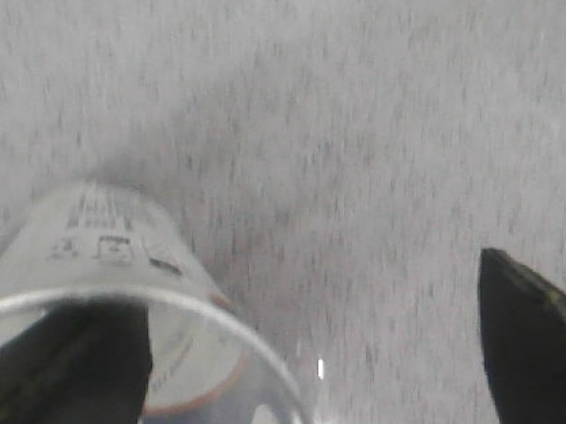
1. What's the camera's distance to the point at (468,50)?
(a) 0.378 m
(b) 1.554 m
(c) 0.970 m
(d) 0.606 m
a
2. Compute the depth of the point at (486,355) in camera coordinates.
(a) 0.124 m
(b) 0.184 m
a
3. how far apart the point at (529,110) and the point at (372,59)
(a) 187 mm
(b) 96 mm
b
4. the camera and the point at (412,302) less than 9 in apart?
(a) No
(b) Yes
a
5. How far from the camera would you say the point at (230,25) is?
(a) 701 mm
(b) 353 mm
b
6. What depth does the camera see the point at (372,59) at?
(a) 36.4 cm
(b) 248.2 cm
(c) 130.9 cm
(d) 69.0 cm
a
